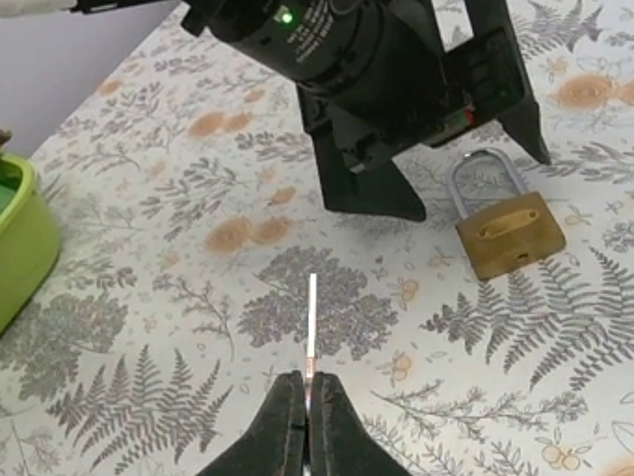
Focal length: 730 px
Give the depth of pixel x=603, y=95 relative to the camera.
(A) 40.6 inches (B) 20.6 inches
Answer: B
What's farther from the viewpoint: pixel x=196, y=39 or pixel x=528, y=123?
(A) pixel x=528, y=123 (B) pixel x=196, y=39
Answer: B
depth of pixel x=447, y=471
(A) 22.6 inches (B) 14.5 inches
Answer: B
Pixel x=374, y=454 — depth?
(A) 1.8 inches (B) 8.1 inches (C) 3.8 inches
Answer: C
